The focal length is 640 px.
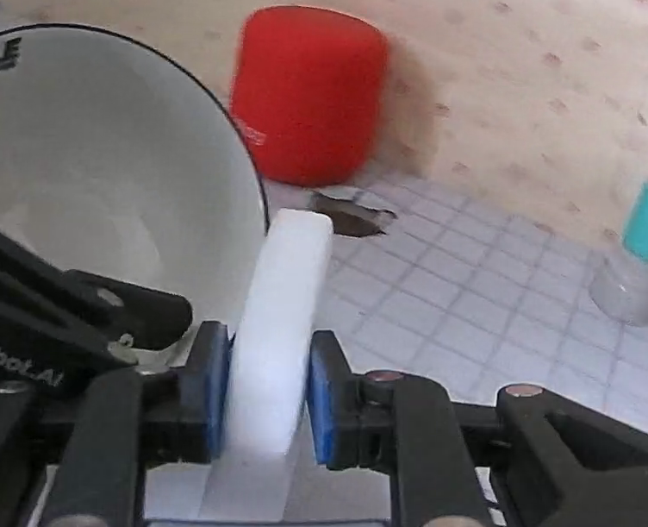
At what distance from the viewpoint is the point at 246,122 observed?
1.033 ft

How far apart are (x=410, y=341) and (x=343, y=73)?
0.133m

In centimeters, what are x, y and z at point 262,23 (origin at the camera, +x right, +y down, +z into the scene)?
(-3.0, -12.0, 30.3)

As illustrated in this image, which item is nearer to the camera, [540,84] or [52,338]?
[52,338]

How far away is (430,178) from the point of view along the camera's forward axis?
1.187ft

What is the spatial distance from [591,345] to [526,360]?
38mm

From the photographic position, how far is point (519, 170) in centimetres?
33.2

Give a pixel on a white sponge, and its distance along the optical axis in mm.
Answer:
[288,284], 132 mm

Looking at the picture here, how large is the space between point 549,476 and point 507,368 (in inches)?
7.07

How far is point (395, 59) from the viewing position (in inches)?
13.32

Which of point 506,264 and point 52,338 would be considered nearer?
point 52,338

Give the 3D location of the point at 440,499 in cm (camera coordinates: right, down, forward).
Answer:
(1.3, 2.6, 6.5)

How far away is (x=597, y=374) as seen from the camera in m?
0.246

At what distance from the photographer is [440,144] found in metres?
0.350

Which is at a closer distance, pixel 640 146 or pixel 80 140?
pixel 80 140

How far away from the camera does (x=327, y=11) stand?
32.4 cm

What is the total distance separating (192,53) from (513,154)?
0.224 metres

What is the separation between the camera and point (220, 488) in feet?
0.360
